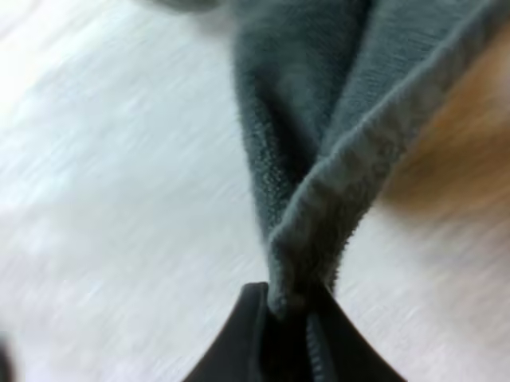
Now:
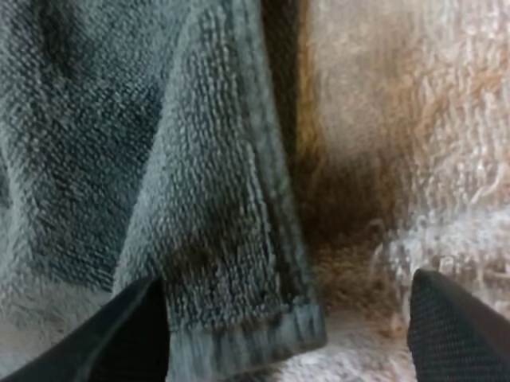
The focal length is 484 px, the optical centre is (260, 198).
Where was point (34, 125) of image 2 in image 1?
out of view
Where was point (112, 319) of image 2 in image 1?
on the gripper
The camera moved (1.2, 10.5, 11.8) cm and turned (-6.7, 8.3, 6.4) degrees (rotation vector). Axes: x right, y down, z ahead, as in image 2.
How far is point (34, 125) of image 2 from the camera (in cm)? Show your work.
Same point in image 1: out of view, so can't triangulate
Estimated depth ~ 15.6 cm
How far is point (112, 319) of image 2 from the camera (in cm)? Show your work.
Same point in image 1: it moves with the camera, so can't triangulate
Estimated depth ~ 9.0 cm
